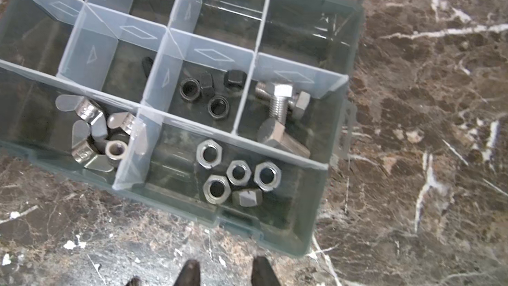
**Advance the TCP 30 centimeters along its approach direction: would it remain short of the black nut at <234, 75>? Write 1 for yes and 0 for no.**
0

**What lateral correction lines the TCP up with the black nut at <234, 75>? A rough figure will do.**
The side-to-side move that centers the gripper on the black nut at <234, 75> is 1 centimeter right.

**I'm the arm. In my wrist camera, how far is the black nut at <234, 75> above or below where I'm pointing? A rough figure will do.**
In the eye-in-hand camera, the up/down gap between the gripper's aim and the black nut at <234, 75> is 4 centimeters up.

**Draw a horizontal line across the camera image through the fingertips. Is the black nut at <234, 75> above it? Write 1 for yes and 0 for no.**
1.

